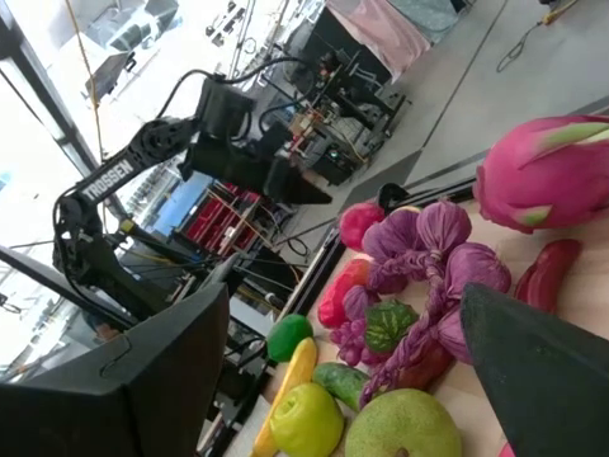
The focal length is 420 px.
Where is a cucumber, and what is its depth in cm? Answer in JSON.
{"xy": [341, 378], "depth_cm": 43.3}
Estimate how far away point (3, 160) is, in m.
3.079
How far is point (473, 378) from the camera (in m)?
0.316
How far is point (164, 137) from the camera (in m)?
0.573
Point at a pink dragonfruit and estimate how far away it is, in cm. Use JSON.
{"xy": [572, 165], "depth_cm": 26.5}
